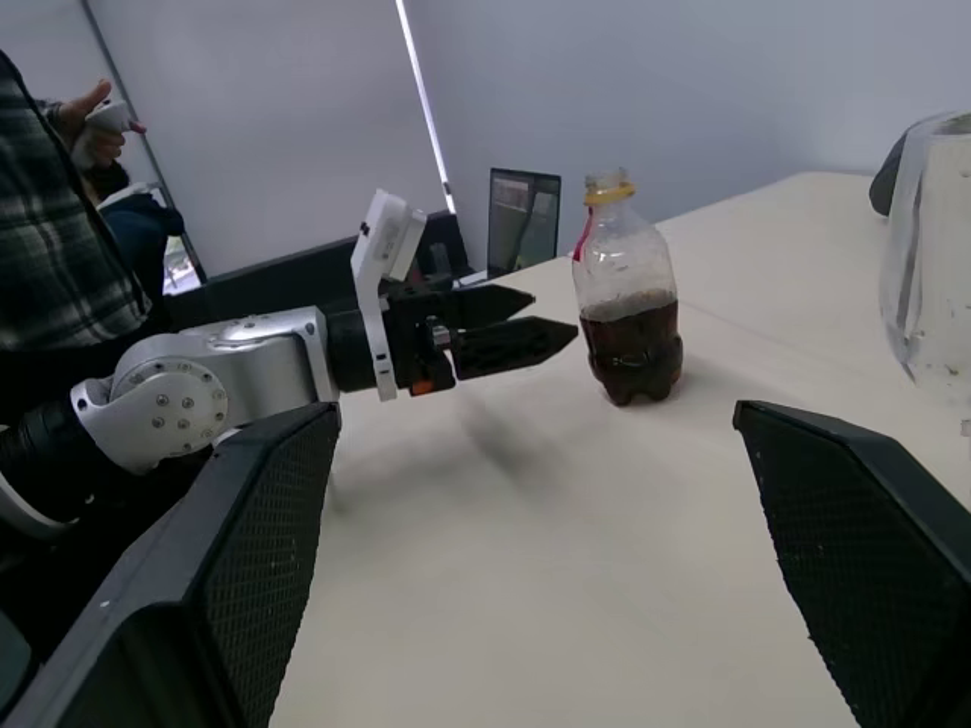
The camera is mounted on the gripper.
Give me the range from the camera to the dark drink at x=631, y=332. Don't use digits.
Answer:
Thirty-eight centimetres
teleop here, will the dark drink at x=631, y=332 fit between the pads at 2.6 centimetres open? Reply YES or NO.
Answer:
NO
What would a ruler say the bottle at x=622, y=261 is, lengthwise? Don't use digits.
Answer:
Fourteen centimetres
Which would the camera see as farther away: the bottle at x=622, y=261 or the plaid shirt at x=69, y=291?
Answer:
The plaid shirt
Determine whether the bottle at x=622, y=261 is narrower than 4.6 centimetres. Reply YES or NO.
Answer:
NO
